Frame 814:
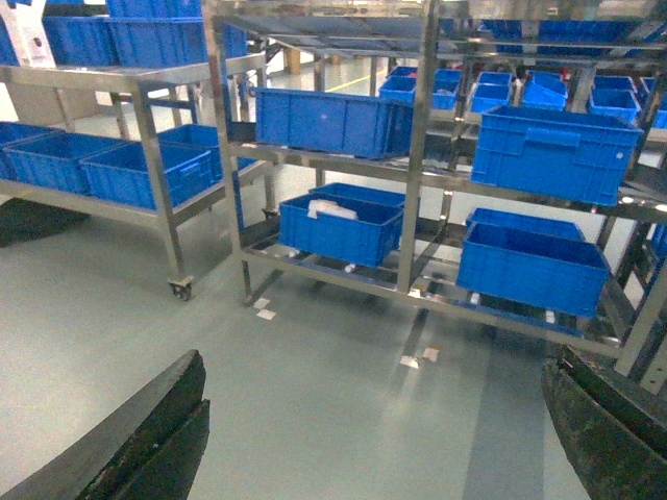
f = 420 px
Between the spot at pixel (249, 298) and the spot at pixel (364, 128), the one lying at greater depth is the spot at pixel (249, 298).
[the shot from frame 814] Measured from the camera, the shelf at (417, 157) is 1.14 metres away.
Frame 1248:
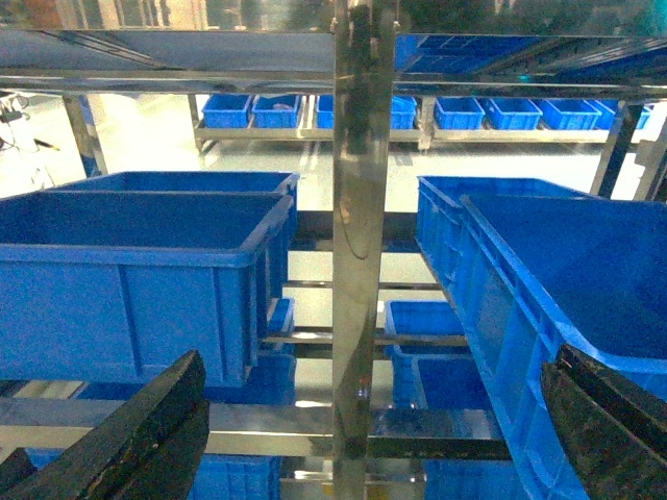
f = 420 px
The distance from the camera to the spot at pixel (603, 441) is 0.08 metres.
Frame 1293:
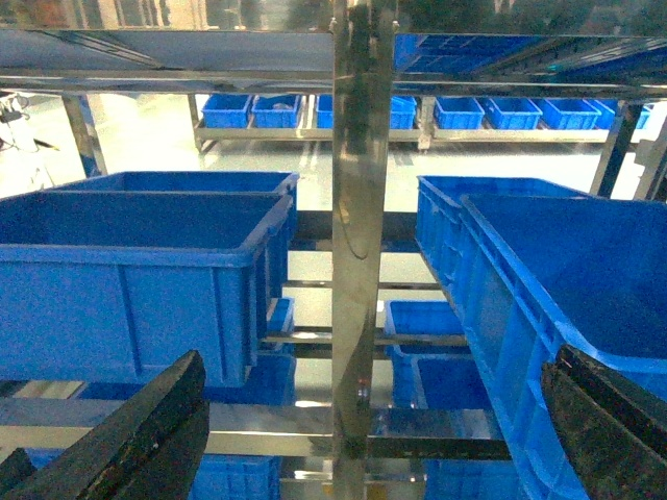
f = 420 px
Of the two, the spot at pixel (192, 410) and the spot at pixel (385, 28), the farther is the spot at pixel (385, 28).
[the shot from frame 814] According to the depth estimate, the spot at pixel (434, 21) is 0.98 metres from the camera.
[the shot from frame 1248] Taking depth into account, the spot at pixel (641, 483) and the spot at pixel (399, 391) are 0.99 metres apart.
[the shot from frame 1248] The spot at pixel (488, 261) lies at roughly 0.51 metres from the camera.
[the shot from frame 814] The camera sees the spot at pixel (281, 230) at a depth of 1.63 metres.
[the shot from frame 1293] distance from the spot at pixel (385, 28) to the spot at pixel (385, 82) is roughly 0.03 metres
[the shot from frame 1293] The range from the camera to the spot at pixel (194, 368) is 0.09 metres.
